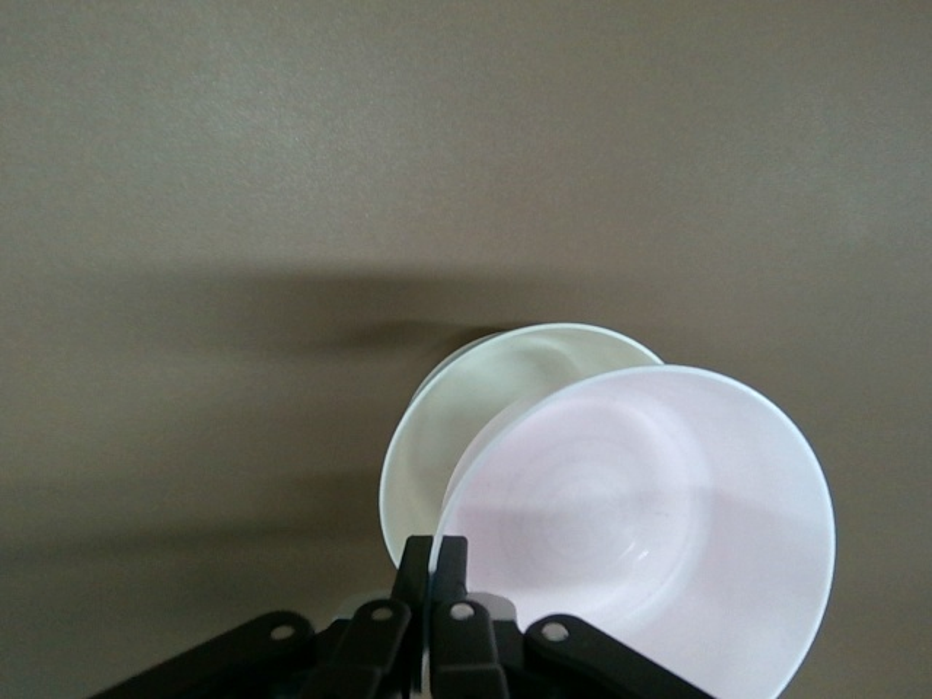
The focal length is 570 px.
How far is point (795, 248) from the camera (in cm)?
25.3
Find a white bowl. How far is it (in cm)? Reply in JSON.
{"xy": [444, 430], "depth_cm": 22.6}
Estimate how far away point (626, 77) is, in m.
0.22
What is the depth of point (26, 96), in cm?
17.7
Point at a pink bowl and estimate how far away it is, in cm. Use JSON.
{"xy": [641, 524], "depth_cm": 19.5}
